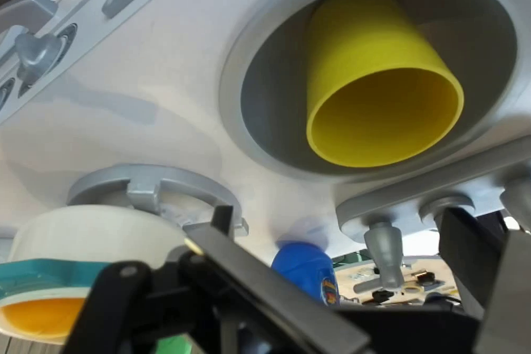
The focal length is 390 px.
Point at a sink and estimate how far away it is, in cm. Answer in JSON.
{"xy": [269, 117], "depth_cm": 22.0}
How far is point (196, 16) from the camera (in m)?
0.166
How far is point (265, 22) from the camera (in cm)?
16.8
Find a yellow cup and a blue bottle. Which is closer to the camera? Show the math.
Yellow cup: at (348, 53), depth ≈ 17.1 cm
Blue bottle: at (304, 269), depth ≈ 33.3 cm
Depths: 17.1 < 33.3
Answer: yellow cup
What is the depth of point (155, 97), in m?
0.204
